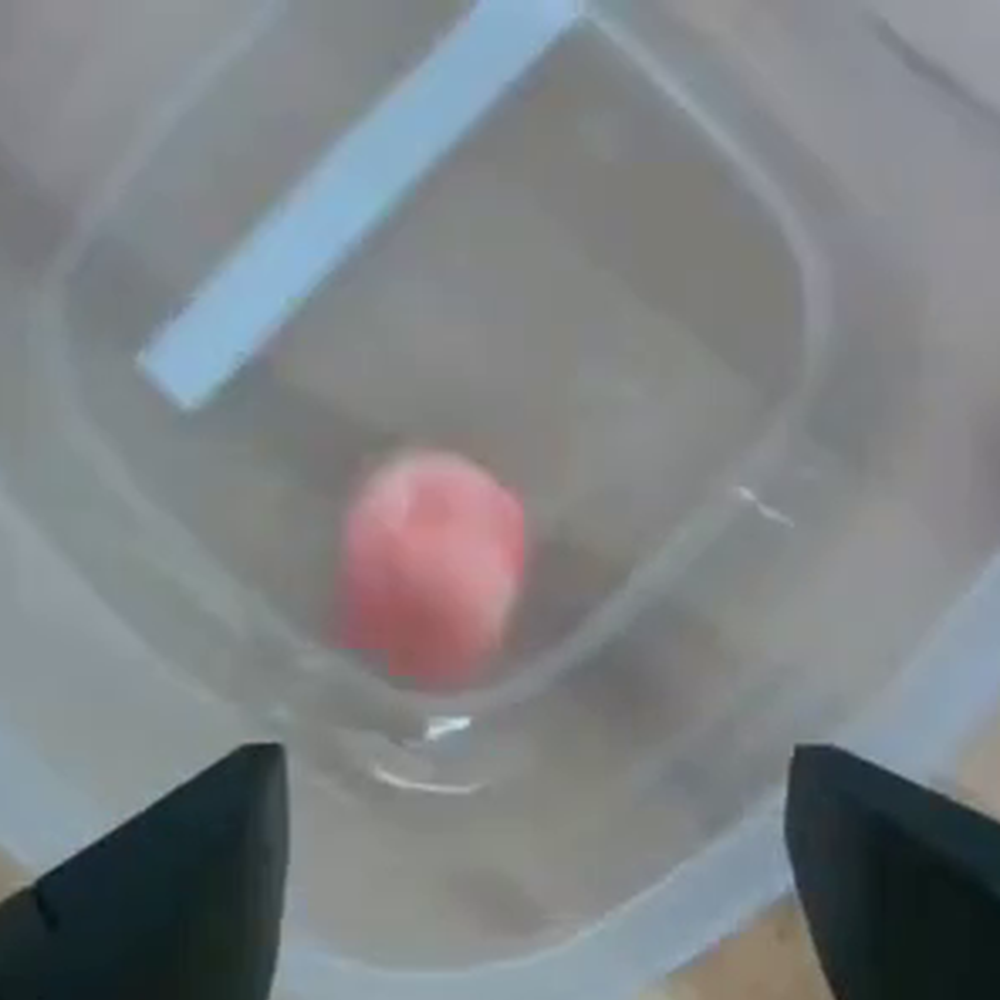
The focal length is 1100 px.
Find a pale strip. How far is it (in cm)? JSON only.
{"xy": [353, 194], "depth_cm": 16.7}
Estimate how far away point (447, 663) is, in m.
0.18
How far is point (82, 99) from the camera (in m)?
0.17
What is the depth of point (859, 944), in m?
0.09
